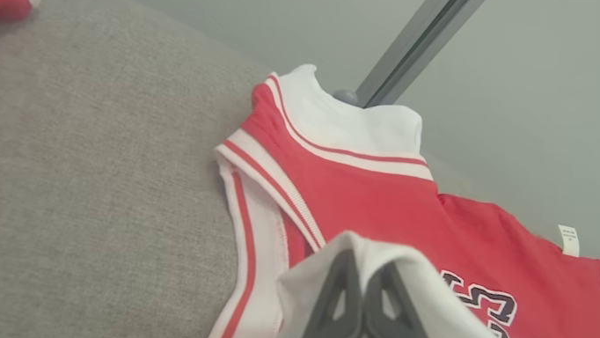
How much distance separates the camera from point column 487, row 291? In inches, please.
Roughly 10.1 in

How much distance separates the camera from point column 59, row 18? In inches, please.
Roughly 9.9 in

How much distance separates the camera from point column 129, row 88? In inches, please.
Roughly 9.4 in

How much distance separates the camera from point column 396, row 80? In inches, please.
Roughly 27.4 in

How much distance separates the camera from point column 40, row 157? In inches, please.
Roughly 7.1 in

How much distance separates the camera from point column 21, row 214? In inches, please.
Roughly 6.3 in

